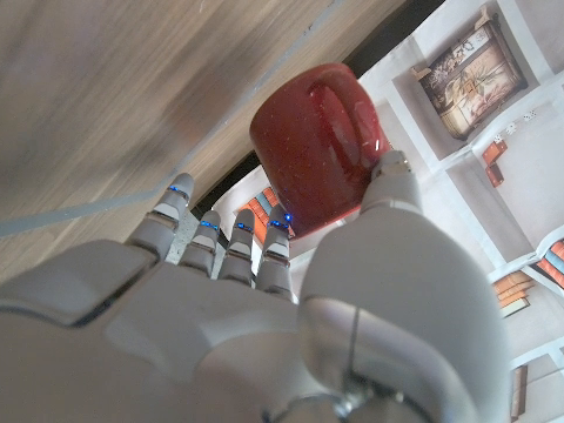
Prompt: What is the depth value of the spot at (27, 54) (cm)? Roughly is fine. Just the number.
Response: 9

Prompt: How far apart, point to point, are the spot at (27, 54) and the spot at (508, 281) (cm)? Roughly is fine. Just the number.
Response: 62

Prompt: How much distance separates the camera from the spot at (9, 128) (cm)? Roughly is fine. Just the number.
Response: 11

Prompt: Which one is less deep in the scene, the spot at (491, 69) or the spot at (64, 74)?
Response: spot at (64, 74)

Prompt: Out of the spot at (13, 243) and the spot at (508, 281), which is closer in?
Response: spot at (13, 243)

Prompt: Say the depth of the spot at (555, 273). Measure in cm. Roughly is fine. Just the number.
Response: 44

